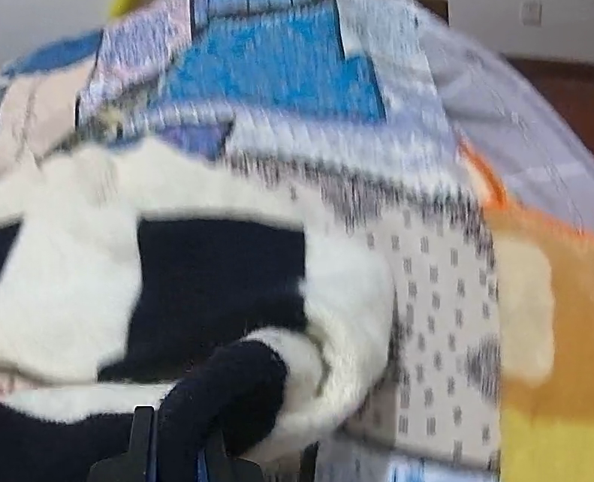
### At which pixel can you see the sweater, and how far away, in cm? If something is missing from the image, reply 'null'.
x=76, y=265, 26.7 cm

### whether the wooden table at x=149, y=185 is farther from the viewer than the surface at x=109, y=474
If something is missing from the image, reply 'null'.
null

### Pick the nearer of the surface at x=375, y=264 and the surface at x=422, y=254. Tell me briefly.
Looks like the surface at x=375, y=264.

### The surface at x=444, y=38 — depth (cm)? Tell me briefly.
Roughly 60.0 cm.

